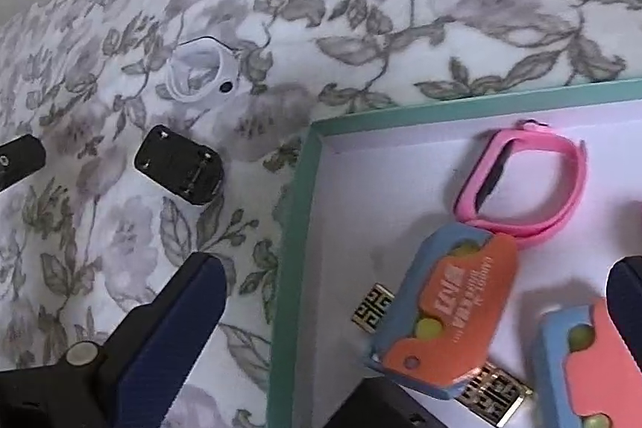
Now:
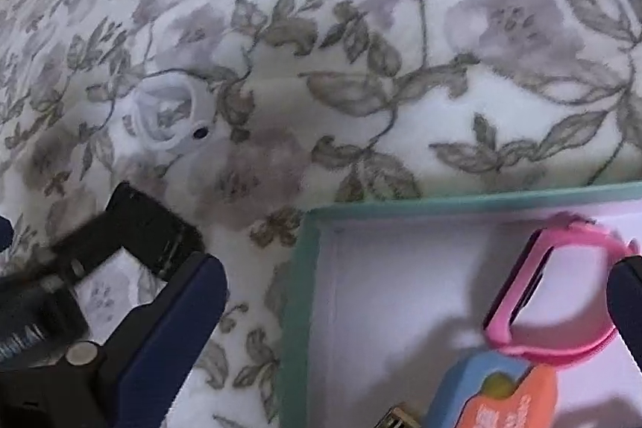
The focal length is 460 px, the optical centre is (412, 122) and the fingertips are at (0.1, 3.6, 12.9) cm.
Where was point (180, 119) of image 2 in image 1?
[208, 81]
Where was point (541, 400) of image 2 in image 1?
[502, 262]
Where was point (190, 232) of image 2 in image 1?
[213, 158]
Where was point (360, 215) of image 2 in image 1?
[351, 125]
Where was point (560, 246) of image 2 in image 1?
[519, 146]
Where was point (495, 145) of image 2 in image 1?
[467, 80]
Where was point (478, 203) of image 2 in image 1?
[446, 110]
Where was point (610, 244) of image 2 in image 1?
[564, 148]
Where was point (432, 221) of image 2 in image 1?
[410, 128]
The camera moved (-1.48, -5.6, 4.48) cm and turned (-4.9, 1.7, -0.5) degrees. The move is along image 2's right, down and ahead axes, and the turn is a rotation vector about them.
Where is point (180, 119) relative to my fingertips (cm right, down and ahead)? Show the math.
Same point in image 1: (208, 81)
Lens distortion: significant, but it mostly cancels in the depth
Corrected for the turn = (208, 81) rotated by (4.9, -1.7, 0.5) degrees = (189, 38)
Shift in y = 38 - 119 = -81 px
Pixels from centre = 38 - 122 = -84 px
Depth = (focal length * move down - pixels from centre * move ahead) / shift = (460 * (-5.6) - (-84) * 4.48) / (-81) = (-2576 - (-376.32)) / (-81) = -2199.68 / (-81) = 27.2 cm
Right of the camera ≈ -15.1 cm
Down from the camera ≈ -0.2 cm
Offset = (right, down, depth) - fingertips = (-15.1, -0.2, 27.2) - (0.1, 3.6, 12.9) = (-15.2, -3.8, 14.3) cm
Between the fingers? no
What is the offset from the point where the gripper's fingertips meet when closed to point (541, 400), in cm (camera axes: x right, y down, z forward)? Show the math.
Same point in image 1: (502, 262)
Lens distortion: too large to triangulate
Depth by eye ≈ 13.3 cm
Right of the camera ≈ 4.4 cm
Down from the camera ≈ 9.6 cm
Offset = (right, down, depth) - fingertips = (4.4, 9.6, 13.3) - (0.1, 3.6, 12.9) = (4.3, 6.0, 0.4) cm
Between the fingers? no
